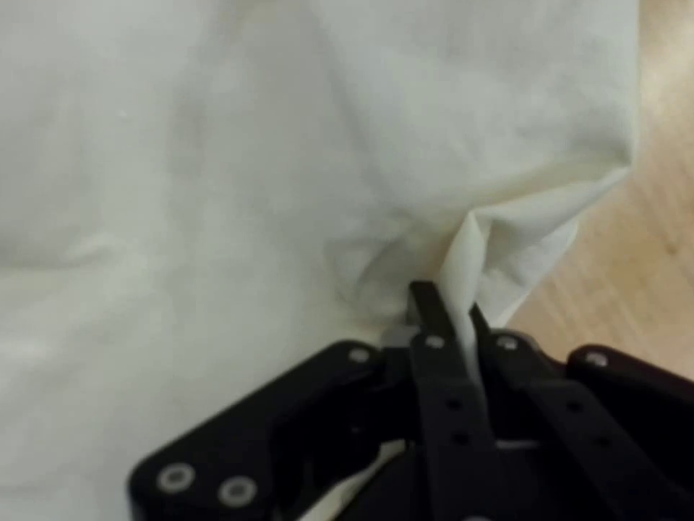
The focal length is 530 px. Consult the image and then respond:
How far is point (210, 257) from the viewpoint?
7.73 inches

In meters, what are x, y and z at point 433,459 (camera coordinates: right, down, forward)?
(0.013, 0.030, 0.080)

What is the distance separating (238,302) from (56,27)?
0.365 feet

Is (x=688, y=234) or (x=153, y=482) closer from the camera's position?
(x=153, y=482)

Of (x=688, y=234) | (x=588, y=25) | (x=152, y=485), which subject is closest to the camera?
(x=152, y=485)

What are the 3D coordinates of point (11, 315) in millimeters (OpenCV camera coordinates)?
(-118, 19, 187)

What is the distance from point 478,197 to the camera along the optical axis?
18.5 centimetres

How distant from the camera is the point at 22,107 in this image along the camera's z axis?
178 mm

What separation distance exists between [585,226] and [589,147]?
0.035 m

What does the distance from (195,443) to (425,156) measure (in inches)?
5.06

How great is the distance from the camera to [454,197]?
0.185 m

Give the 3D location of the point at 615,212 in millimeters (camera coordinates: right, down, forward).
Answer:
(105, -19, 207)

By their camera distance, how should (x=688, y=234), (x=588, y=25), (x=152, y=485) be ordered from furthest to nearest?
(x=688, y=234) → (x=588, y=25) → (x=152, y=485)

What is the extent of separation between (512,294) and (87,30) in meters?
0.173

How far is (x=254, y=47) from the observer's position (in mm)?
188

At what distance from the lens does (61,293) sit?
18.9cm

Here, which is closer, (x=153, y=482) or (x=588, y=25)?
(x=153, y=482)

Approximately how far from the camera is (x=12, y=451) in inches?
7.42

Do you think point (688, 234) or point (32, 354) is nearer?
point (32, 354)

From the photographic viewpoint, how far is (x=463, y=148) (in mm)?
186

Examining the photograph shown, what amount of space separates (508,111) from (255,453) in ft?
0.485

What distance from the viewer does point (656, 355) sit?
0.704ft
